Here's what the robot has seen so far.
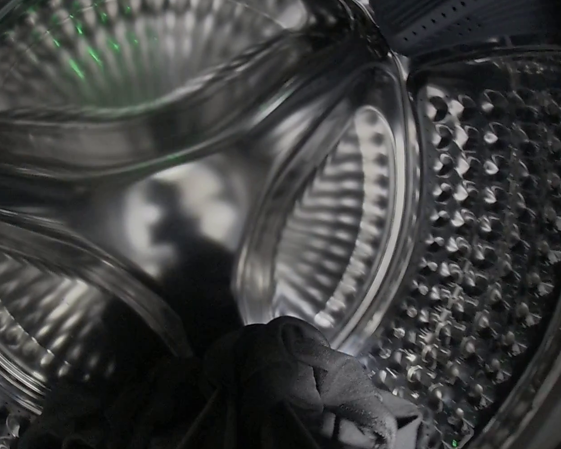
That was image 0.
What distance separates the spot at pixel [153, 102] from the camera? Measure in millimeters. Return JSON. {"estimate_mm": 119}
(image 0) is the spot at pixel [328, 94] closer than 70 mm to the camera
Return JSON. {"estimate": false}
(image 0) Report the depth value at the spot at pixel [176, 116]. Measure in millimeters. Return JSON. {"estimate_mm": 124}
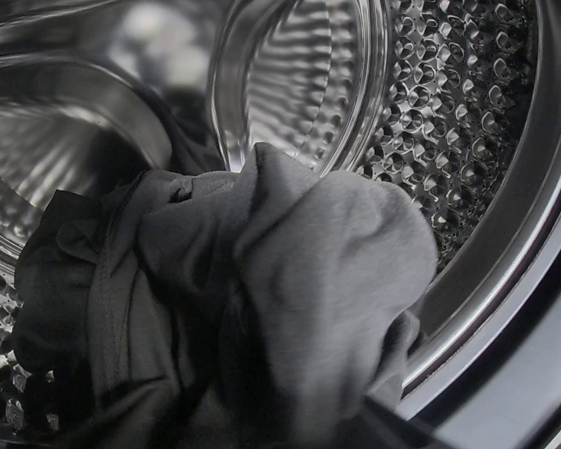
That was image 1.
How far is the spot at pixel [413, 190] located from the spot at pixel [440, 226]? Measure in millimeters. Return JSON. {"estimate_mm": 46}
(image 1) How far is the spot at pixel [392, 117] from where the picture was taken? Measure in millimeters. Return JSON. {"estimate_mm": 245}
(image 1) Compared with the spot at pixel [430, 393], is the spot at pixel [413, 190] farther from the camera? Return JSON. {"estimate": true}
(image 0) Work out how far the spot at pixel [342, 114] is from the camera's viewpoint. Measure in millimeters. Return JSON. {"estimate_mm": 185}
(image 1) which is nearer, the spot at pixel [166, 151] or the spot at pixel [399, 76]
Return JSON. {"estimate": "spot at pixel [166, 151]"}
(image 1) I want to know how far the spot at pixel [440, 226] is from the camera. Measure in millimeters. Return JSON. {"estimate_mm": 202}
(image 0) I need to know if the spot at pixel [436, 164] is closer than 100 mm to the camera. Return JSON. {"estimate": false}
